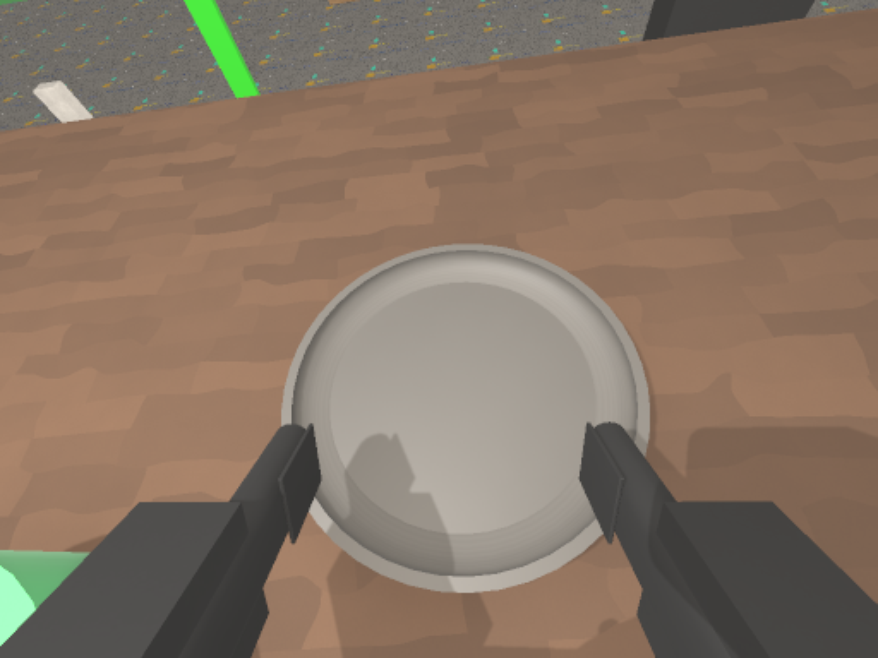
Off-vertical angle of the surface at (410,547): 64 degrees
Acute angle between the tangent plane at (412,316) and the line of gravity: 90 degrees
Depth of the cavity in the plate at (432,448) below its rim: 0.4 inches
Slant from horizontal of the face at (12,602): 0 degrees
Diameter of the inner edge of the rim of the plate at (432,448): 5.1 inches
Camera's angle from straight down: 32 degrees
